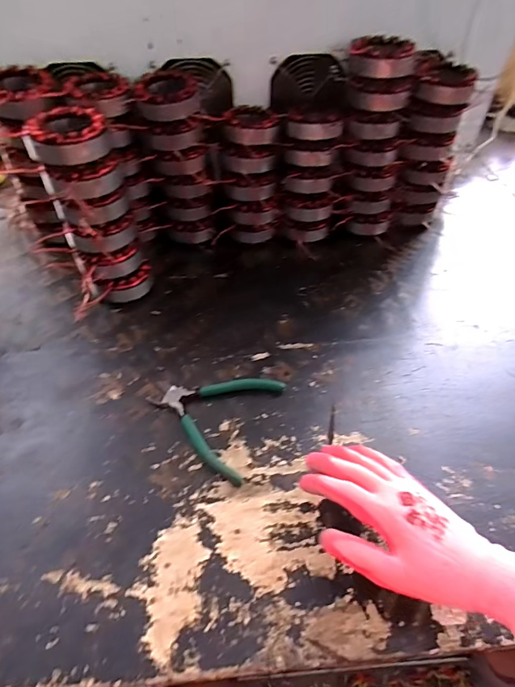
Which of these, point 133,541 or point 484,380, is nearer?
point 133,541

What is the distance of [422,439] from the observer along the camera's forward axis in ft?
1.472

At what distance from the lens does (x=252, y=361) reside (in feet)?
1.708

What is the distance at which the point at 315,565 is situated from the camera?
0.361 meters

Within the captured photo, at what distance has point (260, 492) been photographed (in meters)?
0.405

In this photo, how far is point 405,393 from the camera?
49.3 centimetres

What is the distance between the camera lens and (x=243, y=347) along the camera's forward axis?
1.758ft

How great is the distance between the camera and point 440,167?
0.622m

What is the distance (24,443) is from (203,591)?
246 mm

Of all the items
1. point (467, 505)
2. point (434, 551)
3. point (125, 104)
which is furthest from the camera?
point (125, 104)

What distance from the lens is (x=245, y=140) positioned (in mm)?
556

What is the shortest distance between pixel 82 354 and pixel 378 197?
1.642ft

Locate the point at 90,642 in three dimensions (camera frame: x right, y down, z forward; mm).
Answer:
(-131, 235, 321)

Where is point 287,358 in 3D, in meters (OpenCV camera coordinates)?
(0.039, 0.019, 0.522)

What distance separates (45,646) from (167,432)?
201 millimetres

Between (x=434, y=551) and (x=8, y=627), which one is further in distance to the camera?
(x=8, y=627)

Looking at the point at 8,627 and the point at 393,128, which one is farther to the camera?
the point at 393,128

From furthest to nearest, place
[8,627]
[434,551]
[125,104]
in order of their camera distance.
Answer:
[125,104], [8,627], [434,551]

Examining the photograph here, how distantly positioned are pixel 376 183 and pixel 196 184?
0.276 metres

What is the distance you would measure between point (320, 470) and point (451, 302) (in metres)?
0.391

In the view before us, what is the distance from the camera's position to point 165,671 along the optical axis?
1.012 feet

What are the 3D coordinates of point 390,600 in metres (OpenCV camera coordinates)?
(0.110, 0.213, 0.340)

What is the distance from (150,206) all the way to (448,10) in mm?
493
